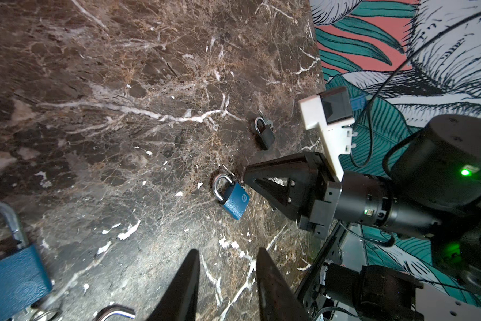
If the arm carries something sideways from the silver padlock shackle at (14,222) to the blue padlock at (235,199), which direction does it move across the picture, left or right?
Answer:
Right
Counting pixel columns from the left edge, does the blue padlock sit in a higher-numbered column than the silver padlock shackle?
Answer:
Yes
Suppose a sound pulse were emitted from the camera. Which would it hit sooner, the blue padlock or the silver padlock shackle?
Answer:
The silver padlock shackle
